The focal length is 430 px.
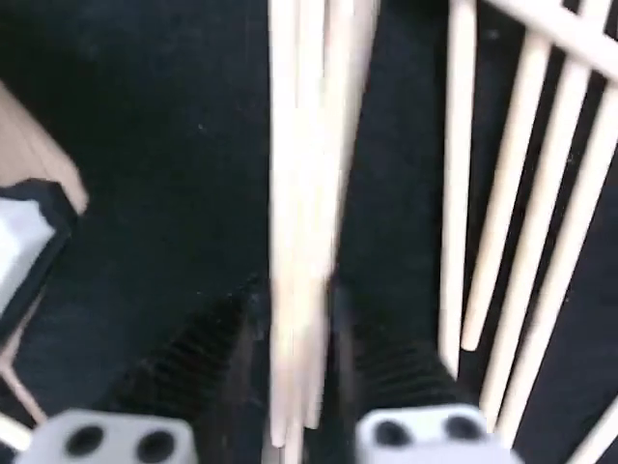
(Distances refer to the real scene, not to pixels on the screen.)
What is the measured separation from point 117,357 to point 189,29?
0.303 ft

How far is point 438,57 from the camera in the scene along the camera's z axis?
0.321ft

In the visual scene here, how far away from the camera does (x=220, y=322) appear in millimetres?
104

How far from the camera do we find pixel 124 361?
0.129 meters

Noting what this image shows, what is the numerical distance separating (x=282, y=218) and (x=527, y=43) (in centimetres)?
6.9

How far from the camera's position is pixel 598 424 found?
13.5 centimetres

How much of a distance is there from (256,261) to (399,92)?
5.6cm

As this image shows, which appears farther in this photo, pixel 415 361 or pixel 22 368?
pixel 22 368

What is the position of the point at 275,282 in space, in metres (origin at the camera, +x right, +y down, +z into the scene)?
(-0.011, 0.014, 0.118)

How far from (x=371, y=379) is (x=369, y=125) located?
0.058m

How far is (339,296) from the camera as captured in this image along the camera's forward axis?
0.112 m

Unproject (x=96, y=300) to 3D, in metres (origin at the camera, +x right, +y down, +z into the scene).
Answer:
(-0.061, 0.019, 0.121)

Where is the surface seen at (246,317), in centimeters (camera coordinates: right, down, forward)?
(-1.7, 2.1, 10.7)

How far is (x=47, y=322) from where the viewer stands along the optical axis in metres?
0.124

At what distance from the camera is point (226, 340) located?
0.329 ft

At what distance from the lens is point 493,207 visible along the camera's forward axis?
0.355 ft

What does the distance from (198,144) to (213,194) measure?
1.3 centimetres

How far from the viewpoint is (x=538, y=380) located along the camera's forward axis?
0.425ft

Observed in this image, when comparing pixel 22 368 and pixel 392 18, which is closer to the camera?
pixel 392 18
